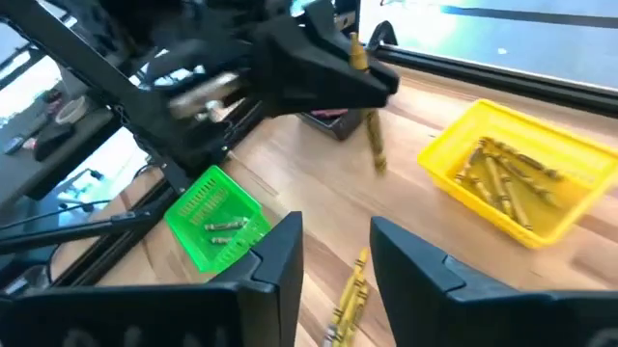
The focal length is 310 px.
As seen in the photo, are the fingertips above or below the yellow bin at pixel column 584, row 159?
below

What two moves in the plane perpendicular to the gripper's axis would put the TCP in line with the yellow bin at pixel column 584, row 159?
252 mm to the right, then 37 mm down

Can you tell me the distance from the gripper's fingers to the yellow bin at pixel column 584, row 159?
319 mm

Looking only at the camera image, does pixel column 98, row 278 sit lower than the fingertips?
yes

